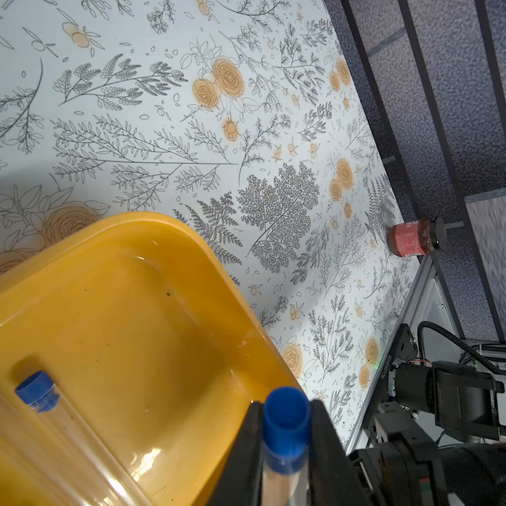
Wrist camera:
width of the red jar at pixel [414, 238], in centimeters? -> 5.4 cm
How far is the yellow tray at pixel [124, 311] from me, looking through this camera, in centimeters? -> 21.2 cm
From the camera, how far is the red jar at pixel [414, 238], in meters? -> 0.481 m
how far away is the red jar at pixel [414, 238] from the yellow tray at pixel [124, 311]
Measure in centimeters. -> 43.9 cm
